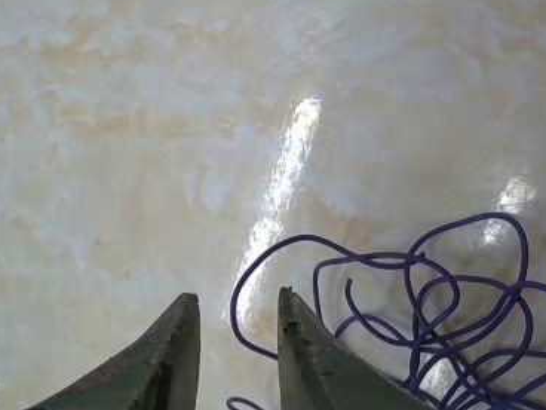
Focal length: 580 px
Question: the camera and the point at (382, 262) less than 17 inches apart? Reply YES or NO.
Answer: YES

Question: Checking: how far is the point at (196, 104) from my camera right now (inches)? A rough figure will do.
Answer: 9 inches

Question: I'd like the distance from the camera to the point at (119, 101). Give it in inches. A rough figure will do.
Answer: 10 inches

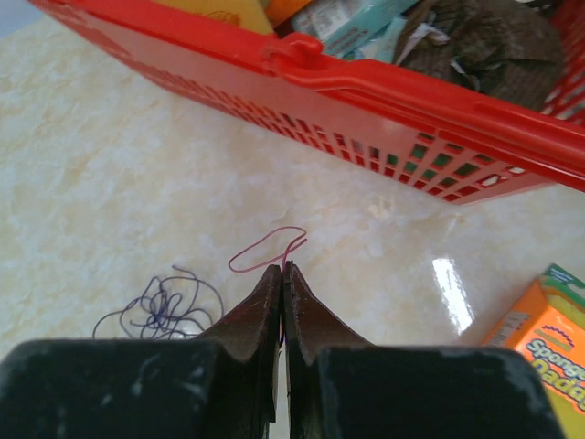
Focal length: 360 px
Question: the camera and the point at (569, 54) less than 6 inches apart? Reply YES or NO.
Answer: NO

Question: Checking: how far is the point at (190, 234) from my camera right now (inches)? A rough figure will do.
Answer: 16 inches

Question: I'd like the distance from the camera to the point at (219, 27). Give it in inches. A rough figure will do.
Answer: 6 inches

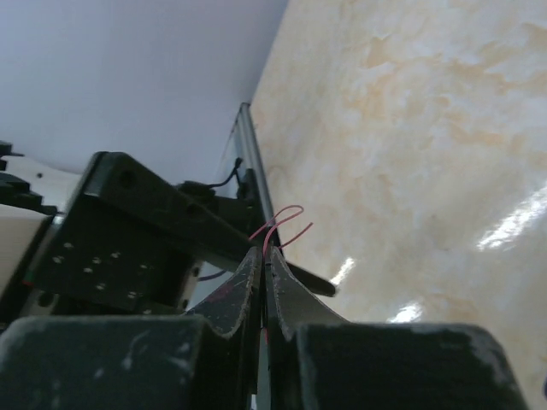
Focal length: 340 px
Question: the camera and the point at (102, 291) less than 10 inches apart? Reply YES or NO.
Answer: YES

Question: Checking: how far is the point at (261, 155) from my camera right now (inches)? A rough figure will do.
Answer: 22 inches

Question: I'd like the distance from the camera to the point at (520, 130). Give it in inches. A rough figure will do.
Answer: 7 inches

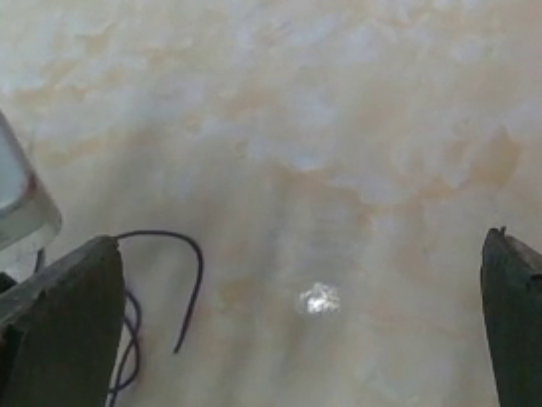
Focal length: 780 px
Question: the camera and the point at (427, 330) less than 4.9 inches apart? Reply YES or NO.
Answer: NO

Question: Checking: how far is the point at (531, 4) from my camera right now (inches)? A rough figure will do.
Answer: 10 inches

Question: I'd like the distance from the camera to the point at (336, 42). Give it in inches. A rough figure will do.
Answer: 12 inches

